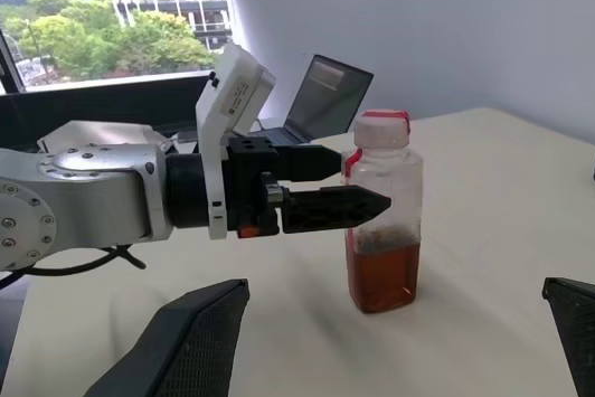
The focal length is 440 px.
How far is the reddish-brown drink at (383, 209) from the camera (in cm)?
33.1
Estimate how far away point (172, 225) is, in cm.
27.4
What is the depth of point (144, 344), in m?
0.07
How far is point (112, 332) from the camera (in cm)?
34.3
